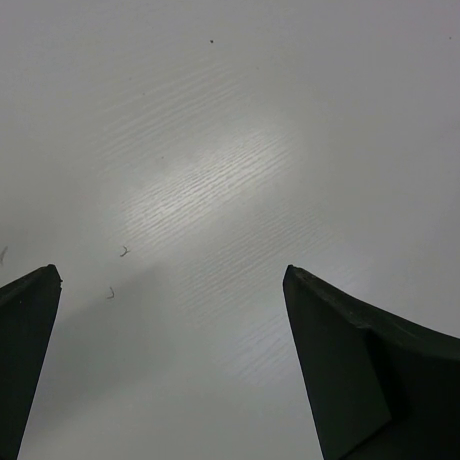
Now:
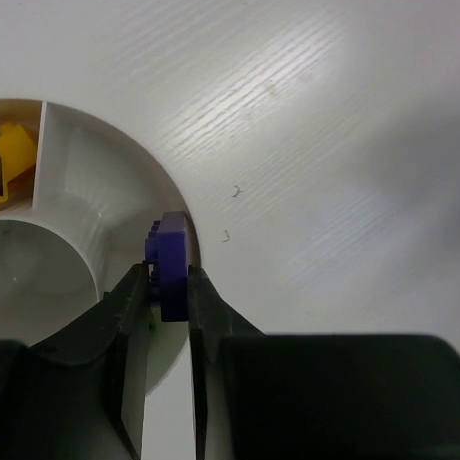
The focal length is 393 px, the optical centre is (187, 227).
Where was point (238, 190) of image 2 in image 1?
[126, 250]
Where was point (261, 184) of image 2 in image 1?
[147, 247]
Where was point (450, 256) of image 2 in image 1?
hidden
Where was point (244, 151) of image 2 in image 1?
[133, 216]
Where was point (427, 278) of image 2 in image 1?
hidden
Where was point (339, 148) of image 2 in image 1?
[221, 222]
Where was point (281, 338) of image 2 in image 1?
on the gripper
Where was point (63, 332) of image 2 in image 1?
on the gripper
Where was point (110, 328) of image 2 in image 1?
on the gripper
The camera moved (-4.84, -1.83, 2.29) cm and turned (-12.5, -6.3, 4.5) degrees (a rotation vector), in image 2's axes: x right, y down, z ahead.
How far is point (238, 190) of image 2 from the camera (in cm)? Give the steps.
Match in image 1: (126, 250)
Lens distortion: small
Without the rotation = (126, 250) rotated by (12.5, 6.3, -4.5) degrees = (168, 167)
Disparity in x = 168 - 238 = -70 px
Pixels from centre = 168 - 187 = -19 px
Depth = (focal length * move right - pixels from centre * move ahead) / disparity = (393 * (-4.84) - (-19) * 2.29) / (-70) = (-1902.12 - (-43.51)) / (-70) = -1858.61 / (-70) = 26.6 cm
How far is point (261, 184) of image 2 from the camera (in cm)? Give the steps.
Match in image 1: (147, 247)
Lens distortion: small
Without the rotation = (147, 247) rotated by (12.5, 6.3, -4.5) degrees = (189, 162)
Disparity in x = 189 - 261 = -72 px
Pixels from centre = 189 - 187 = 2 px
Depth = (focal length * move right - pixels from centre * move ahead) / disparity = (393 * (-4.84) - 2 * 2.29) / (-72) = (-1902.12 - 4.58) / (-72) = -1906.7 / (-72) = 26.5 cm
